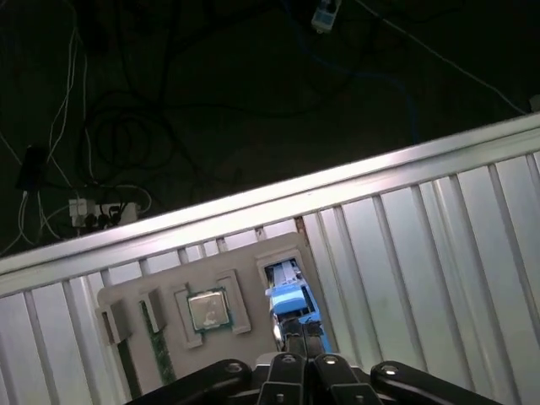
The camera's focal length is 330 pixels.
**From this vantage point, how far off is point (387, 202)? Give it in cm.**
32.8 cm

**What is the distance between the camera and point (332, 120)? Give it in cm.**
115.6 cm

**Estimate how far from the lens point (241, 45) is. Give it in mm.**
1153 mm

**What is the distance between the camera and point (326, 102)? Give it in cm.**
115.6 cm

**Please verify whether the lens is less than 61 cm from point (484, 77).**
no

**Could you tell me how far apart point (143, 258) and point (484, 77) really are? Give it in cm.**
131.7 cm

